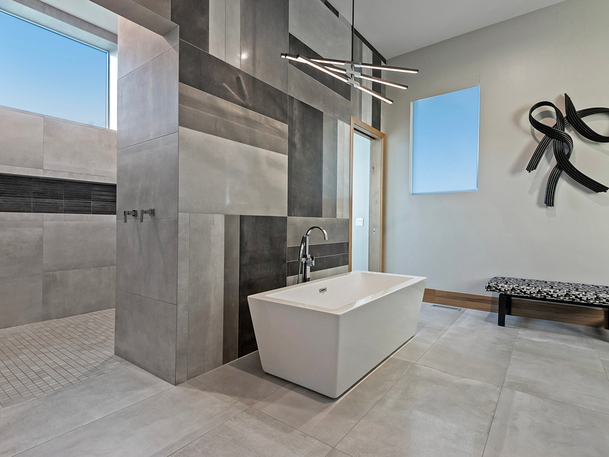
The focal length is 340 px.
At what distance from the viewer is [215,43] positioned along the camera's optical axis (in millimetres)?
2256

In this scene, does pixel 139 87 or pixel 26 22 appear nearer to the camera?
pixel 139 87

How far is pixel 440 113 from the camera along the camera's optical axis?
4196mm

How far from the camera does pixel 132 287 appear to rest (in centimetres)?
239

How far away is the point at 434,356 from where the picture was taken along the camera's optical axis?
8.22 feet

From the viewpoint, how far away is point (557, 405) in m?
1.83

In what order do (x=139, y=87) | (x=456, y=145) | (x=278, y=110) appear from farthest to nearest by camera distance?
1. (x=456, y=145)
2. (x=278, y=110)
3. (x=139, y=87)

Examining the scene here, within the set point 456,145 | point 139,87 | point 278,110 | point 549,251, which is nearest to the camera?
point 139,87

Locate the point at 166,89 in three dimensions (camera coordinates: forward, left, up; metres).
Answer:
(2.11, 0.85, 0.86)

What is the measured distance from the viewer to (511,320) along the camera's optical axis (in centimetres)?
348

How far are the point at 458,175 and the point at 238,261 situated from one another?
2.98 meters

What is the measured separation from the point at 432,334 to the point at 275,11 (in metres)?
3.05

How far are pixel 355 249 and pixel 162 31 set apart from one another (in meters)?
3.45

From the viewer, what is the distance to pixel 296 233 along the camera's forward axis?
299cm

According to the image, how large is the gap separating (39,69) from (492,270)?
5.42 m

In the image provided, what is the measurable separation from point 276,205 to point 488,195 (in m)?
2.58

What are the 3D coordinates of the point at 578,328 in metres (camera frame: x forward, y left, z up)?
(3.20, -2.64, -0.96)

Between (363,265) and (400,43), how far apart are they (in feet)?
9.57

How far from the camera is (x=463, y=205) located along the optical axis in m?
4.01

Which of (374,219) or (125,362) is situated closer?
(125,362)

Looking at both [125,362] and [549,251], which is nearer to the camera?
[125,362]

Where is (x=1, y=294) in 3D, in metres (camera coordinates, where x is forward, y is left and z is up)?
(3.23, 2.81, -0.61)

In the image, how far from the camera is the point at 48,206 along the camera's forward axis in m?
3.53
